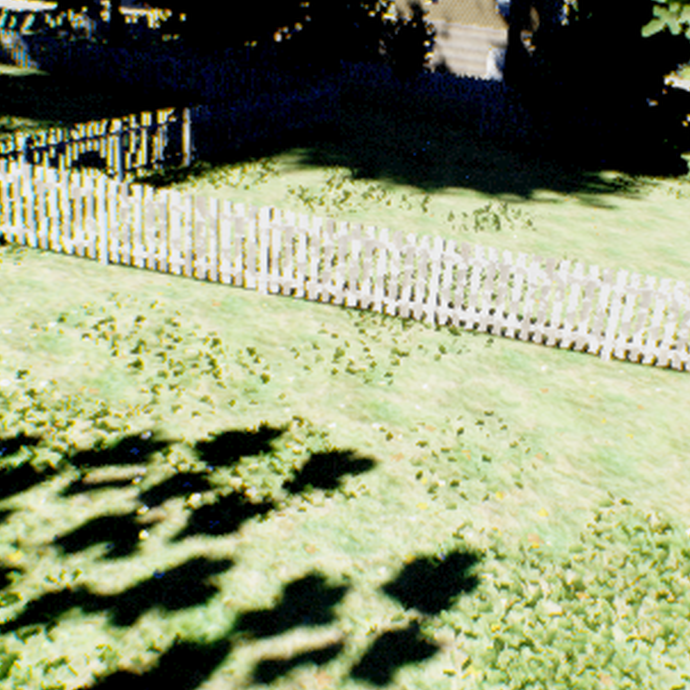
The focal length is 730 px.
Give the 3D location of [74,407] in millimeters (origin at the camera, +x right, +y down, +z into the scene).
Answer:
(-2608, 584, 8092)

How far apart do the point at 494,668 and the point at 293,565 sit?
5.79ft

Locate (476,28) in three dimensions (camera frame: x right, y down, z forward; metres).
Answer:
(9.18, -22.14, 48.58)

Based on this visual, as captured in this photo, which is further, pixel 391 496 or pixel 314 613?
pixel 391 496

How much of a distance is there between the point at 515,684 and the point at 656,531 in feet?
7.35

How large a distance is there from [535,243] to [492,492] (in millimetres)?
8606

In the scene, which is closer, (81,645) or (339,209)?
(81,645)

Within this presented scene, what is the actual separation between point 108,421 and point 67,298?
329 centimetres

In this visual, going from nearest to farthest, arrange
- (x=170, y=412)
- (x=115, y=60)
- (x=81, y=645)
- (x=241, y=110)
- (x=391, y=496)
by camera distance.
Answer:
1. (x=81, y=645)
2. (x=391, y=496)
3. (x=170, y=412)
4. (x=241, y=110)
5. (x=115, y=60)

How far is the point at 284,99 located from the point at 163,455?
16982 mm

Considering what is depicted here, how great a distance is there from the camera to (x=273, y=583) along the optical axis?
5928mm

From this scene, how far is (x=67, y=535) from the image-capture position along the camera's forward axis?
21.0 feet

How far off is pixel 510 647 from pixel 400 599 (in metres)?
0.90

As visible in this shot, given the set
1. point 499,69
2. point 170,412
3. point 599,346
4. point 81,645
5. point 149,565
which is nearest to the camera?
point 81,645

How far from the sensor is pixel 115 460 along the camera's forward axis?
731cm

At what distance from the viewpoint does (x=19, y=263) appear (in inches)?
455

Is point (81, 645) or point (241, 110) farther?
point (241, 110)

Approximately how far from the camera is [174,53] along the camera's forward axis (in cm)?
4115

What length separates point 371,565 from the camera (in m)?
6.10

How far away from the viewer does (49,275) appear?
11.3m

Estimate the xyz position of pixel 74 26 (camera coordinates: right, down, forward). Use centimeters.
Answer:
(-1454, -1777, 4261)

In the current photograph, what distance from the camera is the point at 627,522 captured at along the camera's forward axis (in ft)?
21.6

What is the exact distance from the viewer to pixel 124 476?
7.10 metres
